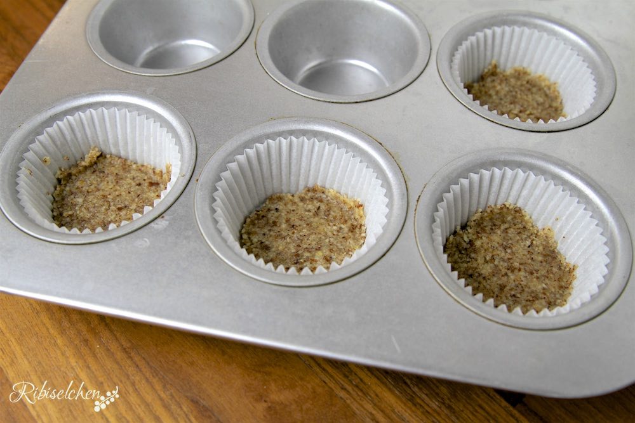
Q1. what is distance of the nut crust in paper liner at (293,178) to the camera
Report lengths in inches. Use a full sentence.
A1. The camera sees the nut crust in paper liner at (293,178) at a depth of 12.3in.

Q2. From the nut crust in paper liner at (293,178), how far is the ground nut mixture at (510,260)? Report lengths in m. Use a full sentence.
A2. Measured point to point, the nut crust in paper liner at (293,178) and the ground nut mixture at (510,260) are 0.087m apart.

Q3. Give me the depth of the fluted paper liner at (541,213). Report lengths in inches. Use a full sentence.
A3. Looking through the camera, the fluted paper liner at (541,213) is about 11.8in away.

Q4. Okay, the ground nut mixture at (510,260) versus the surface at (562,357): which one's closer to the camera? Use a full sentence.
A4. Out of the ground nut mixture at (510,260) and the surface at (562,357), closest to the camera is the surface at (562,357).

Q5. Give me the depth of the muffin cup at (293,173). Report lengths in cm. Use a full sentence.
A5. The muffin cup at (293,173) sits 30.9cm from the camera.

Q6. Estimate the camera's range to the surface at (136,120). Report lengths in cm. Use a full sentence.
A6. Measured from the camera, the surface at (136,120) is 30.8cm away.

